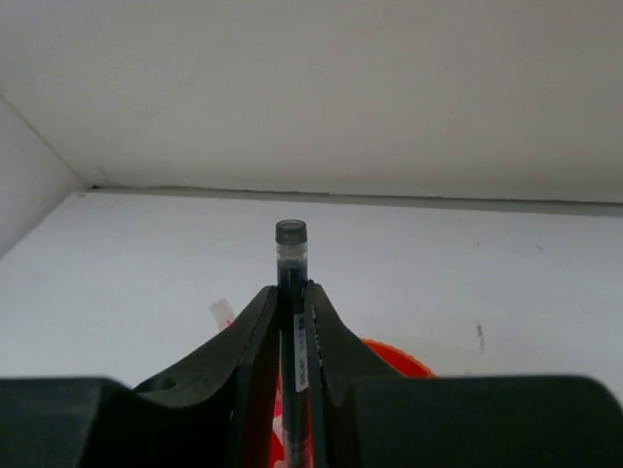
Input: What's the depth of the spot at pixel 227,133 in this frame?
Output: about 0.544 m
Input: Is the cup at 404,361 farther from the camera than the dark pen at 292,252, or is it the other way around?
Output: the cup
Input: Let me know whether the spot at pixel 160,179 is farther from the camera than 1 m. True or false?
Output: false
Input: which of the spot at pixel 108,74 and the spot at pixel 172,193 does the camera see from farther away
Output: the spot at pixel 172,193
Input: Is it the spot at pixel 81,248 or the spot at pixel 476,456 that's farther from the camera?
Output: the spot at pixel 81,248
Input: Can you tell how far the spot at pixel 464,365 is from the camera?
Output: about 0.304 m
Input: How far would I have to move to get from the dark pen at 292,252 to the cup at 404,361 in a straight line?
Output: about 0.113 m
